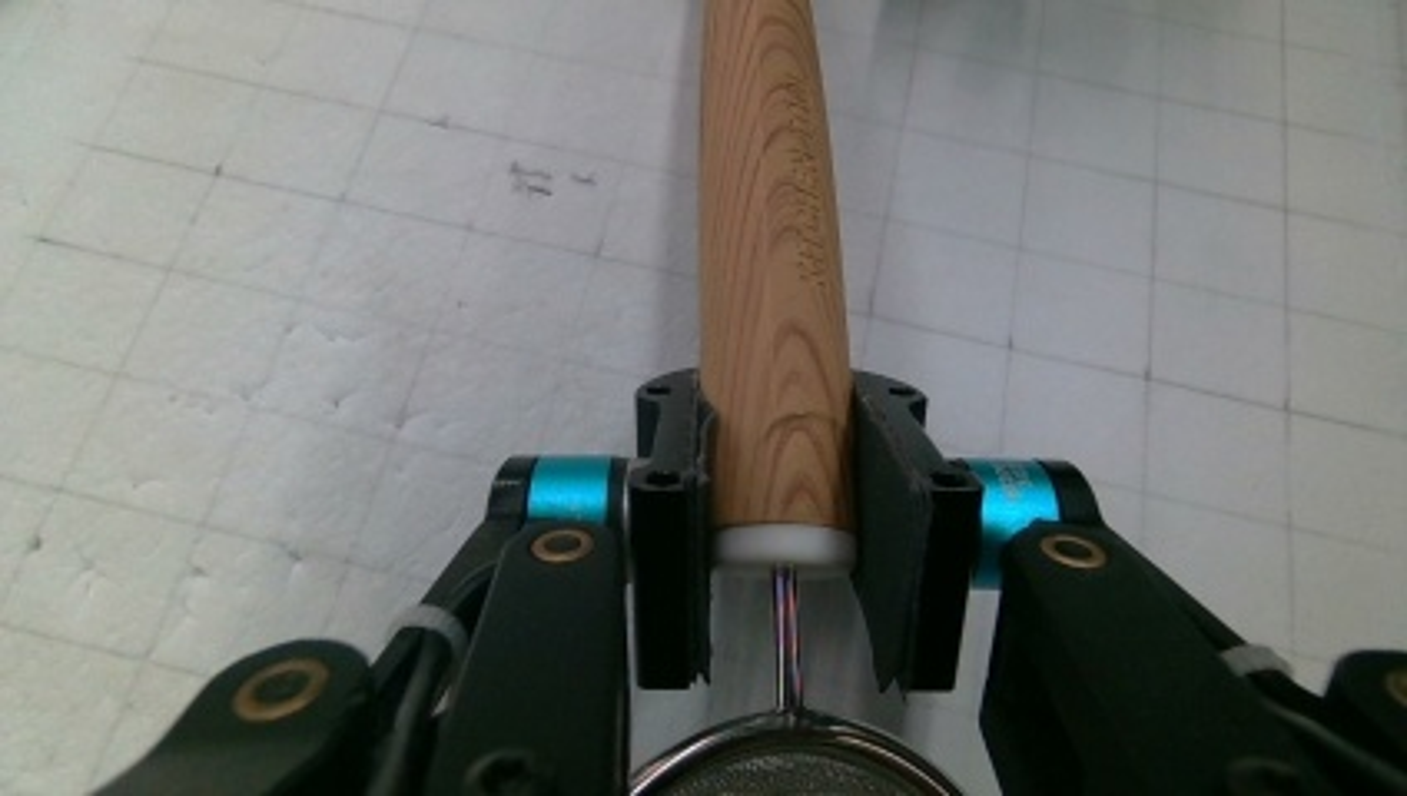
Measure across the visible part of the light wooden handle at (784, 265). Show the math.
Physical size ≈ 1.8 cm
Opposite edges: (701, 265), (841, 265)
Size in pixels = 841 - 701 = 140 px
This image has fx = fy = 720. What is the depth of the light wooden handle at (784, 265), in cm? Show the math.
Depth = focal length · physical size / size in pixels = 720 · 1.8 / 140 = 9.3 cm
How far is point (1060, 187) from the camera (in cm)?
13.2
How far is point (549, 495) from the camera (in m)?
0.08
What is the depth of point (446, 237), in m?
0.13
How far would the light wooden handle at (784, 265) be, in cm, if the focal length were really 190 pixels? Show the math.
Depth = focal length · physical size / size in pixels = 190 · 1.8 / 140 = 2.4 cm
